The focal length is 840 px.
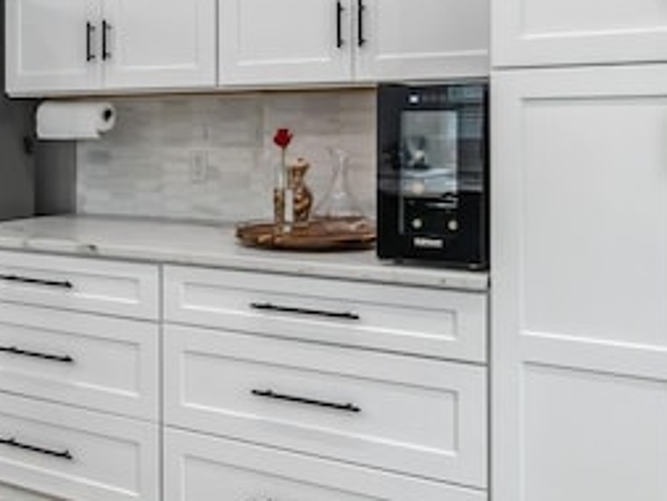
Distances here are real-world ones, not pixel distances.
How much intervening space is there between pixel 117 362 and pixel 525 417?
1.17m

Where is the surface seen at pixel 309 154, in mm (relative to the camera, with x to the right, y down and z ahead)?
(-86, -330, 2845)

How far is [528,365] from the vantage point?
1.97 metres

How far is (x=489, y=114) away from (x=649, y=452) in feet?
2.60

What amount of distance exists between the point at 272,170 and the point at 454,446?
1.22m

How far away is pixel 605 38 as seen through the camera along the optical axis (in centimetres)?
182

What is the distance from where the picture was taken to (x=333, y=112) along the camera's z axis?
2793 millimetres

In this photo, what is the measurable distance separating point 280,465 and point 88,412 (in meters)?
0.65

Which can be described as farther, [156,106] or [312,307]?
[156,106]

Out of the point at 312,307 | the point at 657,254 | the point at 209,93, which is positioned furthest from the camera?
the point at 209,93

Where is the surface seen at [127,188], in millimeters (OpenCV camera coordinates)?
(-798, -241, 3189)

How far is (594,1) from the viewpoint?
1825 millimetres

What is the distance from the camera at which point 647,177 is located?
1821 millimetres

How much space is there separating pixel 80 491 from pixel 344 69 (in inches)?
58.6

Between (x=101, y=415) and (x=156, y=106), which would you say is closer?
(x=101, y=415)

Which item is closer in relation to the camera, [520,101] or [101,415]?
[520,101]

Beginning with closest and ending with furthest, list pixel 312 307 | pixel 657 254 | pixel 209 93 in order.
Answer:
pixel 657 254
pixel 312 307
pixel 209 93

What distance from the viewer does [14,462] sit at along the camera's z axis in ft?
8.76

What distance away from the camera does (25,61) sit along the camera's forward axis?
113 inches

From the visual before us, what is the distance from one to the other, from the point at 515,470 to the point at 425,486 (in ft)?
0.74

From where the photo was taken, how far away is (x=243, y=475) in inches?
91.9

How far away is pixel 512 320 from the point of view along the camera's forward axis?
198 cm

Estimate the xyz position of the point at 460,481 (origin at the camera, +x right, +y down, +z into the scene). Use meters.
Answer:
(0.29, 0.53, 2.08)
